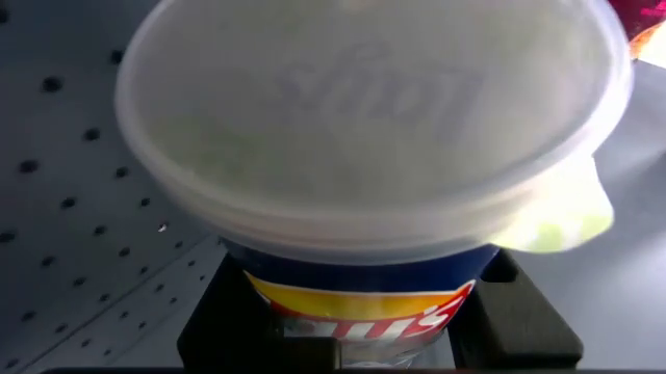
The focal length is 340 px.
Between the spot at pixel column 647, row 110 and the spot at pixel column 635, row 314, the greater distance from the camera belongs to the spot at pixel column 647, row 110.
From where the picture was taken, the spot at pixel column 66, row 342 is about 8.2 in away.
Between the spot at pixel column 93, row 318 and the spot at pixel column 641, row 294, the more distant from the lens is the spot at pixel column 641, row 294.
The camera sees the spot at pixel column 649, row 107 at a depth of 15.1 in.
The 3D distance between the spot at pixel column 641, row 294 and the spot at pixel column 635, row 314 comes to 0.8 in.
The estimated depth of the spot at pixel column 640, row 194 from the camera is 12.0 in.
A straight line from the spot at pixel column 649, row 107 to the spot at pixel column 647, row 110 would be 0.3 in long.
